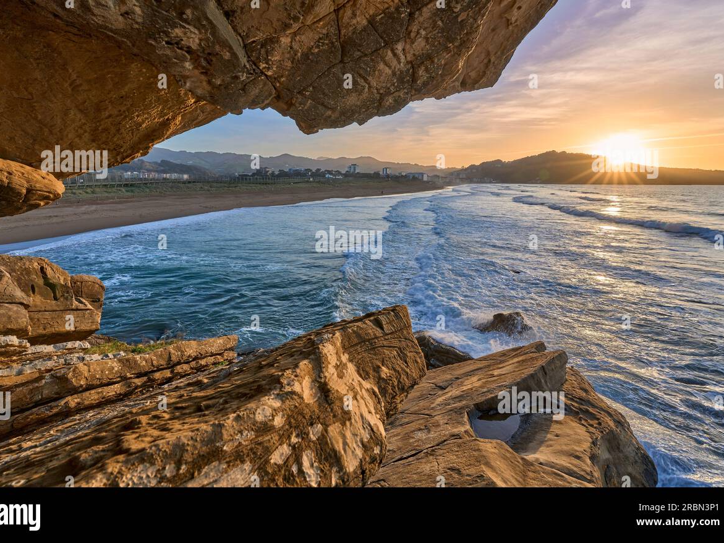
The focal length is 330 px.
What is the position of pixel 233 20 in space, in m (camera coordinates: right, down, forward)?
(-2.28, -4.43, 5.78)

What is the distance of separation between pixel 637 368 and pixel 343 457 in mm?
10058

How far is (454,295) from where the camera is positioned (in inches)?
598

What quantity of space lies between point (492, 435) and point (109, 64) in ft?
30.5

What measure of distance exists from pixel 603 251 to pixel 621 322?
46.0 ft

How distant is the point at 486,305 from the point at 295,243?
16.9 meters

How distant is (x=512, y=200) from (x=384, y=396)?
77.1 m

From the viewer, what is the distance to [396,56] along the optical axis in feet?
24.6

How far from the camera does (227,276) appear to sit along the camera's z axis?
18295mm

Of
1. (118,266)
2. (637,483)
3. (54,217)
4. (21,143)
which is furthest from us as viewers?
(54,217)

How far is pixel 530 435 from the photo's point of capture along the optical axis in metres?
4.55

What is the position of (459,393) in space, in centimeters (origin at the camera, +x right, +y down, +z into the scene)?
(149, 189, 519)

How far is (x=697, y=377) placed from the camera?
8.93m

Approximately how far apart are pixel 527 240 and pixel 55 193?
2821 centimetres

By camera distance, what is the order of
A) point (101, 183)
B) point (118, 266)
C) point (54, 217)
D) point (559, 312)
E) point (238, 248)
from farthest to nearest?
point (101, 183), point (54, 217), point (238, 248), point (118, 266), point (559, 312)

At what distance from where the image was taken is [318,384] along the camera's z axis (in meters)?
3.30

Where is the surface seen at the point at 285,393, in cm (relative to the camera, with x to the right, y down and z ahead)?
(-68, 109, 294)

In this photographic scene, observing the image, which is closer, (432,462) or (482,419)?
(432,462)

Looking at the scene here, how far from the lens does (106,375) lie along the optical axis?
17.8 feet

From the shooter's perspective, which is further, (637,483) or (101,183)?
(101,183)

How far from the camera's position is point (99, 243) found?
24641 millimetres

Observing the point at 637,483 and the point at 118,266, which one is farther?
the point at 118,266

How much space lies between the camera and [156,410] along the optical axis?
315 centimetres
